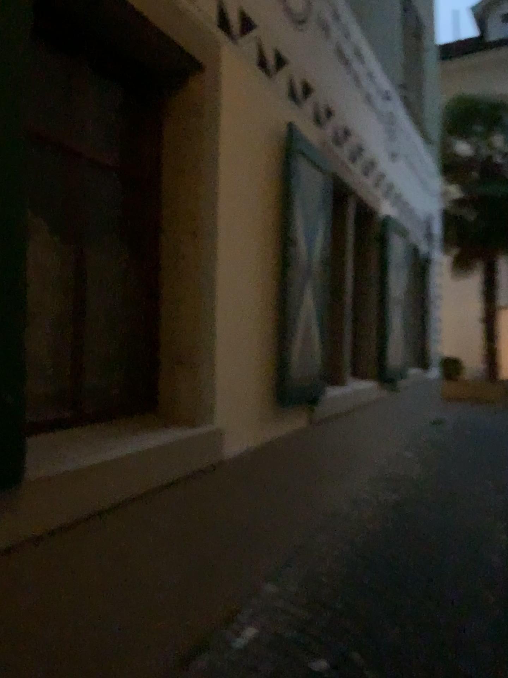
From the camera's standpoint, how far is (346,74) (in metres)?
4.35

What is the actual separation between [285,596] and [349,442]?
68.3 inches

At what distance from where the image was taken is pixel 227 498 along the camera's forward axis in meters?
2.59

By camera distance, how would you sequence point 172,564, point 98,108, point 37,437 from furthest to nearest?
point 98,108, point 172,564, point 37,437

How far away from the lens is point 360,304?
4.80 meters

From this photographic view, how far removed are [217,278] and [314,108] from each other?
166 cm

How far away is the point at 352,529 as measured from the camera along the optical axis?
3.70 meters

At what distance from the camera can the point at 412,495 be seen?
445cm

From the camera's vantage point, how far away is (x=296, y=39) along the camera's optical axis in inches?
131

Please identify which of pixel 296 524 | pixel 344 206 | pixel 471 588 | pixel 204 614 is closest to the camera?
pixel 204 614

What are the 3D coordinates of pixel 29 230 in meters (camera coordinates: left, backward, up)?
(0.69, -1.77, 0.31)

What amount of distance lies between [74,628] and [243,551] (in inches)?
45.1

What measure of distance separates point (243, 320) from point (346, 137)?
84.2 inches

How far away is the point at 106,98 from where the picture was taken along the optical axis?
8.90 ft

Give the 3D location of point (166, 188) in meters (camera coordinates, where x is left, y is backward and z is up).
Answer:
(0.37, -2.44, 0.61)

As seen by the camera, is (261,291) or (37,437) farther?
(261,291)

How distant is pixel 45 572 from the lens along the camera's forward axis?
160 centimetres

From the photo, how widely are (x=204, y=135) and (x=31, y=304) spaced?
1096 millimetres

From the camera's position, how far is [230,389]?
8.68 feet

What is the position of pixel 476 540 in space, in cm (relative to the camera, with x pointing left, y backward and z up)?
(-140, -359, -131)

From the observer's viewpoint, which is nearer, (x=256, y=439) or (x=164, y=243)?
(x=164, y=243)

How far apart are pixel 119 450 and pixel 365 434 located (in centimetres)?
321
